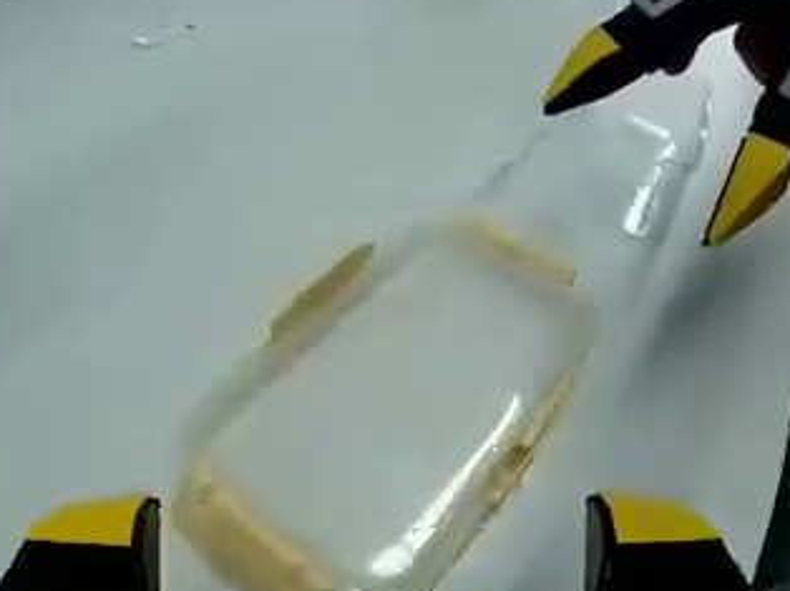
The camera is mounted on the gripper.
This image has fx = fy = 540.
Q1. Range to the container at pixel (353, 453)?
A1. approx. 7.3 in

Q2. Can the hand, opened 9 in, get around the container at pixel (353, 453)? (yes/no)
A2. yes

